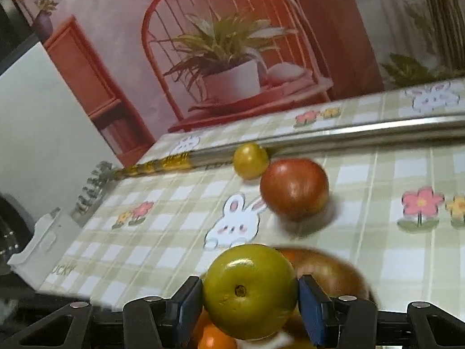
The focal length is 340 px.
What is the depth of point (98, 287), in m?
0.422
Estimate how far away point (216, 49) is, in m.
0.719
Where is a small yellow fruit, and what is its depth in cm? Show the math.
Pixel: (249, 157)
Endpoints: (237, 173), (262, 148)
Apparent span = sqrt((262 - 237)**2 + (173 - 148)**2) = 35 px
Physical span ~ 4.6 cm
Distance from the camera = focal length * physical span / apparent span = 340 * 4.6 / 35 = 44.7 cm
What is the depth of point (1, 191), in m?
1.333
